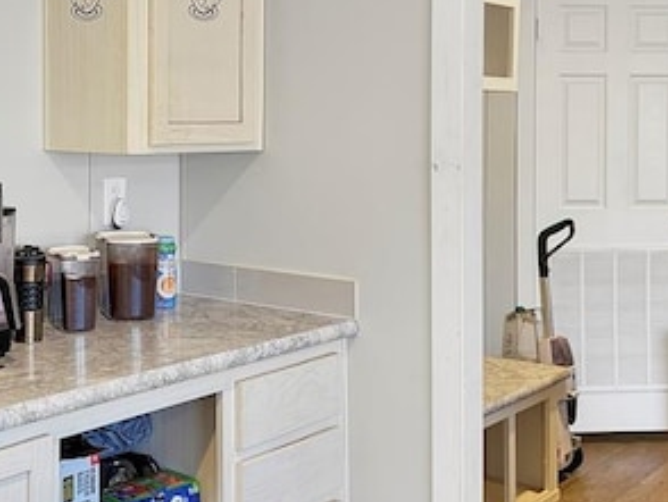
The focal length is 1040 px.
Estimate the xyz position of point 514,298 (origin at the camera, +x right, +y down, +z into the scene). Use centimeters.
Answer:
(79, 20, 481)

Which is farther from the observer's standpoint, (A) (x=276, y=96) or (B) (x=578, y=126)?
(B) (x=578, y=126)

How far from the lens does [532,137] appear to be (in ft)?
16.0

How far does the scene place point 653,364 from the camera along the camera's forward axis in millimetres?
5074

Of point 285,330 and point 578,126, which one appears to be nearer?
point 285,330

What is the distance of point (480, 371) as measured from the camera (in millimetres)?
2690

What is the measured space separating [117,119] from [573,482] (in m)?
2.82

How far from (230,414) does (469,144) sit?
0.88m

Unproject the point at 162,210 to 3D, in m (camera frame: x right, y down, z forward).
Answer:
(-0.52, -0.12, 3.09)

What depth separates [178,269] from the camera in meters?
3.08

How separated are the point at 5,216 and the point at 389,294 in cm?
100

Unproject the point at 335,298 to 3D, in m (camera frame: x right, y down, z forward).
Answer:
(0.00, 0.13, 2.83)

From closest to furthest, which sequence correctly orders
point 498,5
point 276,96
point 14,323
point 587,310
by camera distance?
point 14,323
point 276,96
point 498,5
point 587,310

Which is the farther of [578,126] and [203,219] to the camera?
[578,126]

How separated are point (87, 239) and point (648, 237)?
119 inches

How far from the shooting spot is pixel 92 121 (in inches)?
100

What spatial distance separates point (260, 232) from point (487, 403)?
3.16ft

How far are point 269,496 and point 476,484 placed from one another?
20.6 inches

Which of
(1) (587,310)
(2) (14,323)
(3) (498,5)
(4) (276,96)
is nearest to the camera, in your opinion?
(2) (14,323)

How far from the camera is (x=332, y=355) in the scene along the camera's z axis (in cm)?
278

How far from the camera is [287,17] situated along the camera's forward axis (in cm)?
285

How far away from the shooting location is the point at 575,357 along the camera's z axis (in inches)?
197

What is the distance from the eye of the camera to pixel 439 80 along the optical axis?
2597mm
